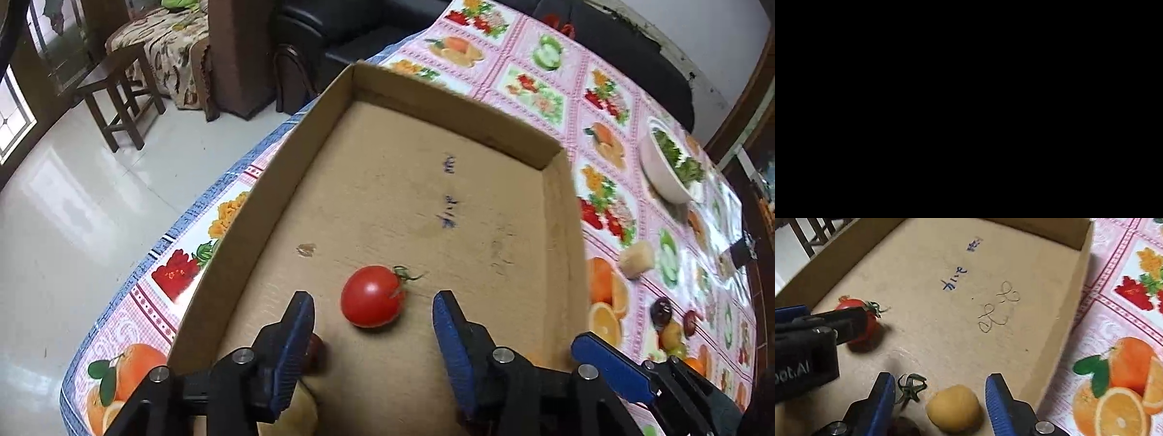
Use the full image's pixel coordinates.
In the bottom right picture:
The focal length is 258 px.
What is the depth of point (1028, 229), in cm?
23.1
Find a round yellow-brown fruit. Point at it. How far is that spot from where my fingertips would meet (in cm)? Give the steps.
Where the fingertips would meet: at (940, 384), depth ≈ 12.9 cm
Round yellow-brown fruit: at (954, 409), depth ≈ 12.9 cm
Forward = object depth − fingertip depth = 12.9 − 12.9 = 0.0 cm
Right of the fingertips ≈ 0.7 cm
Down from the fingertips ≈ 1.4 cm
Total distance = √(forward² + right² + down²) = √(0.0² + 0.7² + 1.4²) = 1.6 cm
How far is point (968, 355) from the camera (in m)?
0.168
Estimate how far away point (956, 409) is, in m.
0.129
